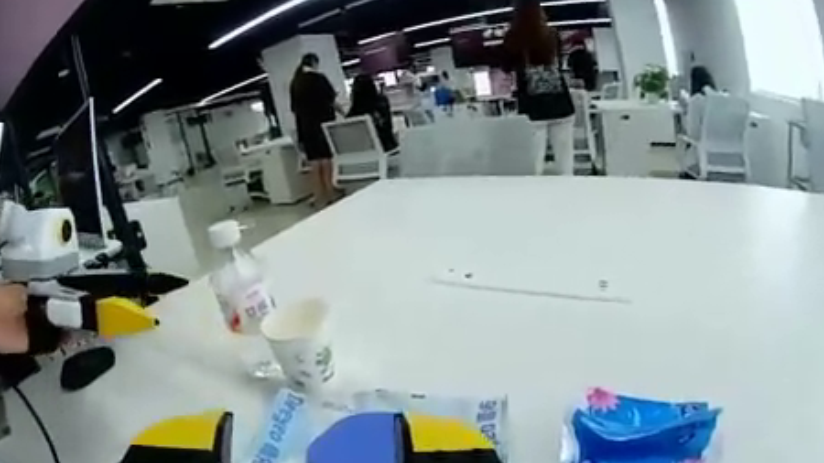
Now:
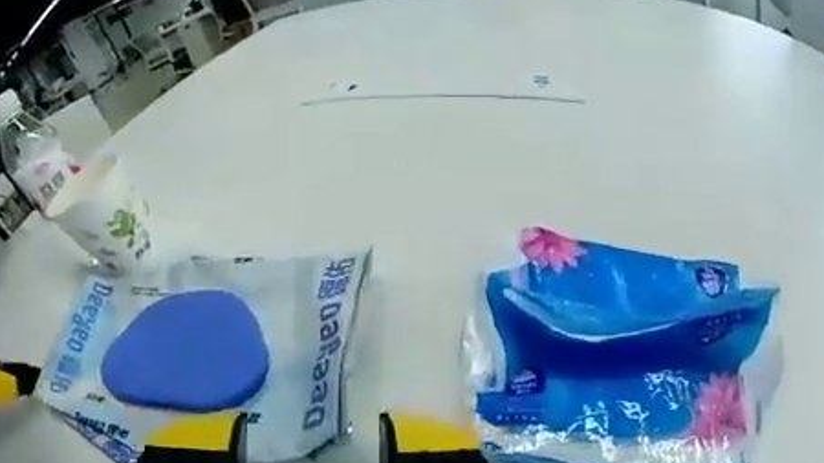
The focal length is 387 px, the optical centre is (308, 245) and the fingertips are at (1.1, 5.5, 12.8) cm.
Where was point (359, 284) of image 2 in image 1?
[502, 416]
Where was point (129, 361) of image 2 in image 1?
[330, 452]
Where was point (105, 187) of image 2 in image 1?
[320, 330]
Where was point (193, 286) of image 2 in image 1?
[376, 408]
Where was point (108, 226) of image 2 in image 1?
[316, 356]
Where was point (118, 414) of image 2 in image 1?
out of view
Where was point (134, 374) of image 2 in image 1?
[336, 461]
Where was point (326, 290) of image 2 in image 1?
[482, 417]
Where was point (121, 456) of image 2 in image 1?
out of view
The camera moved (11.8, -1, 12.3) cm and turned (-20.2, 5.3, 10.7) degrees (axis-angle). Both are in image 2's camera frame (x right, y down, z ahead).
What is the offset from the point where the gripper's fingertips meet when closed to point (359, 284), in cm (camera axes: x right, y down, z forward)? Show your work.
In image 1: (502, 416)
Lens distortion: too large to triangulate
Estimated depth ≈ 17.9 cm
Right of the camera = (x - centre x) * depth / focal length = (359 - 308) * 17.9 / 387 = 2.4 cm
Down from the camera = (y - centre y) * depth / focal length = (284 - 245) * 17.9 / 387 = 1.8 cm
Offset = (right, down, depth) - fingertips = (2.4, 1.8, 17.9) - (1.1, 5.5, 12.8) = (1.3, -3.7, 5.1) cm
Between the fingers? no
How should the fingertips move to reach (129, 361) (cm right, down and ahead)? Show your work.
In image 1: (330, 452)
Lens distortion: too large to triangulate
Estimated depth ≈ 20.0 cm
Right of the camera ≈ -10.4 cm
Down from the camera ≈ 6.7 cm
Offset = (right, down, depth) - fingertips = (-10.4, 6.7, 20.0) - (1.1, 5.5, 12.8) = (-11.5, 1.2, 7.2) cm
Between the fingers? no
